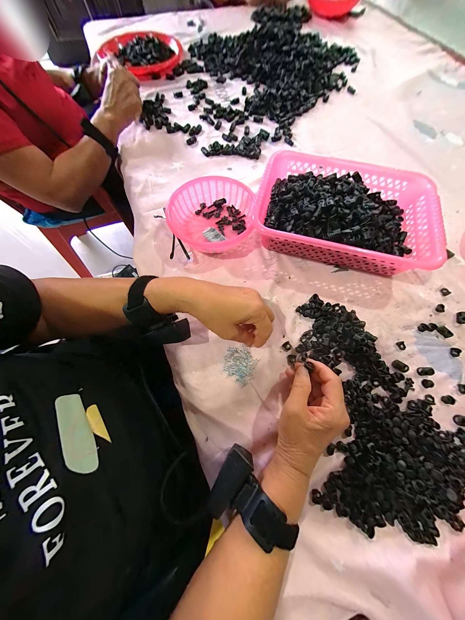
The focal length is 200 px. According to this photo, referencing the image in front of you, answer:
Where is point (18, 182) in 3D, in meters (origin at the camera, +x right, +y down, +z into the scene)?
(-0.442, -0.263, 0.423)

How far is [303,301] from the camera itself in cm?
36.6

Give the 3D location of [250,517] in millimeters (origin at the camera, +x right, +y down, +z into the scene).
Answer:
(19, 217, 214)

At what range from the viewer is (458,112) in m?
0.572

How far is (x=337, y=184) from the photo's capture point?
0.373 m

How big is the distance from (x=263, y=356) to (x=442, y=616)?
33.2cm

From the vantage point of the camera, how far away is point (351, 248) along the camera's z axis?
1.044 feet

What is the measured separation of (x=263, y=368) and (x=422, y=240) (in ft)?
1.151

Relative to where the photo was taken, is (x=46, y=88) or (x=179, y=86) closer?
(x=46, y=88)

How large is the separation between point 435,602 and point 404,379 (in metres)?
0.236

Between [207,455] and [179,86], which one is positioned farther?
[179,86]

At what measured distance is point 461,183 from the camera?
19.13 inches

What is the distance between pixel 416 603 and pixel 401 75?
120.6cm

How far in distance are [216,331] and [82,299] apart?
6.79 inches

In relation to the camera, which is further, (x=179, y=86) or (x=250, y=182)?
(x=179, y=86)

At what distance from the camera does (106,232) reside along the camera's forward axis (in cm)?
102.4

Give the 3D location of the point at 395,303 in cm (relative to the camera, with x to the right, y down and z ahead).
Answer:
(29.2, -1.2, 36.6)

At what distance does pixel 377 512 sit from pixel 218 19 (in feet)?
4.848

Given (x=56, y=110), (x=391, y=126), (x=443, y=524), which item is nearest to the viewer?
(x=443, y=524)

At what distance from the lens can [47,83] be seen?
0.472 meters

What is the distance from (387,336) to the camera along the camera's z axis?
34.4cm

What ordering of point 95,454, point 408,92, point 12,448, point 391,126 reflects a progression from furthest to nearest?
point 408,92 > point 391,126 > point 95,454 > point 12,448

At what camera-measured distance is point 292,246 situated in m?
0.367
